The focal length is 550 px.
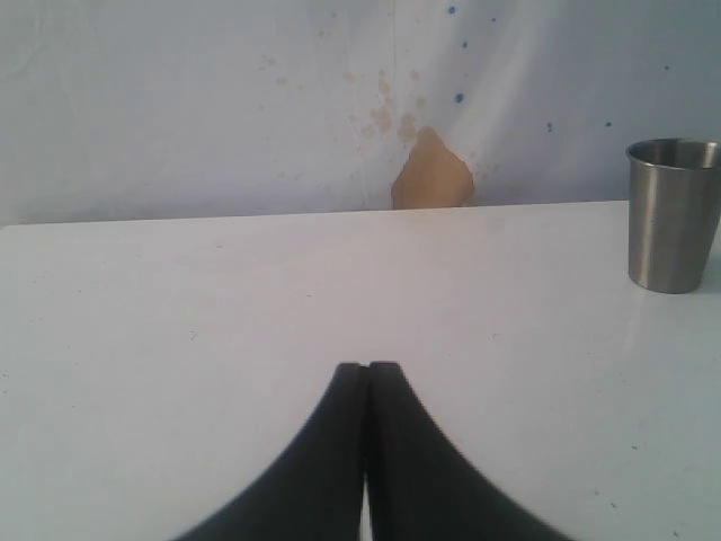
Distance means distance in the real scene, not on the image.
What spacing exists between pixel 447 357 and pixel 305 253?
0.246 m

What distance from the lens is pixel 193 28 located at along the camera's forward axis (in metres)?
0.684

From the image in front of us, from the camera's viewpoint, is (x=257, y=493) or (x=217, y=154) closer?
(x=257, y=493)

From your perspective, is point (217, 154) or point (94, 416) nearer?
point (94, 416)

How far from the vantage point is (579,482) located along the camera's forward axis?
31.9cm

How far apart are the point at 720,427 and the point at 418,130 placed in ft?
1.584

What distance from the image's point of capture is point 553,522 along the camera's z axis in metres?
0.298

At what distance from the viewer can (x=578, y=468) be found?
12.92 inches

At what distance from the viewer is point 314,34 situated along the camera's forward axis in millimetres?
680

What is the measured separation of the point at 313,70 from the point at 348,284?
11.89 inches

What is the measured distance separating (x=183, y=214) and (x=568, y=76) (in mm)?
545

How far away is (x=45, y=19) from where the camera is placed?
27.11 inches

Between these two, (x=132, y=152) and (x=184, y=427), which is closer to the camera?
(x=184, y=427)

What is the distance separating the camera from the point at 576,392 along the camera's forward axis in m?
0.388

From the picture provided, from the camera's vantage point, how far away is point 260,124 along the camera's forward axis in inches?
28.81

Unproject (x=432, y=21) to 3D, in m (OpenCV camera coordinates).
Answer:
(0.087, -0.268, 0.669)

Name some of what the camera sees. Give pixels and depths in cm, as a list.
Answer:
- tumbler [671, 213]: 46.4 cm

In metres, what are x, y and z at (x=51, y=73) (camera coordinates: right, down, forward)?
(-0.394, -0.220, 0.718)
